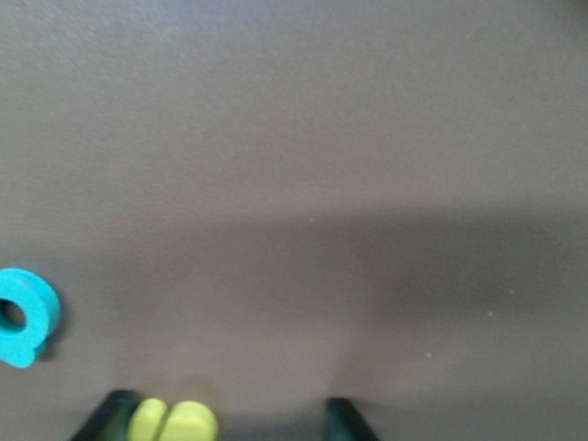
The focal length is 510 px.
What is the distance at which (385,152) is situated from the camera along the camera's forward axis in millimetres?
134

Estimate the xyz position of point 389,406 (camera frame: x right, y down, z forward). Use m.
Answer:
(0.027, 0.054, 0.147)

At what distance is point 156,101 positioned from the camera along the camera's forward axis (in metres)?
0.13

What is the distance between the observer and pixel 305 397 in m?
0.15

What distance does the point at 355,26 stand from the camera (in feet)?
0.42

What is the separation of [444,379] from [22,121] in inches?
5.37

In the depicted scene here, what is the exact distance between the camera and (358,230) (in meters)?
0.14

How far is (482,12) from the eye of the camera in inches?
5.01

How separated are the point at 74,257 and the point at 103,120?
0.04 meters

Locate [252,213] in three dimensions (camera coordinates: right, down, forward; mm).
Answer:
(-11, -2, 137)

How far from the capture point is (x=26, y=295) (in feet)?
0.44

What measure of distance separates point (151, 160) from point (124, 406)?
0.232 feet

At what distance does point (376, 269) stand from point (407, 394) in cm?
3.8

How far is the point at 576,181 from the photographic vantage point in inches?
5.30

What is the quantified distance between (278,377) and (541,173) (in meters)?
0.09

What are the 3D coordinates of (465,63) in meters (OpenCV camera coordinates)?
(0.043, -0.039, 0.130)

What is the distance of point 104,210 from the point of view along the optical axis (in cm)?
13.7

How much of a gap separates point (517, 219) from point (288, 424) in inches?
3.40
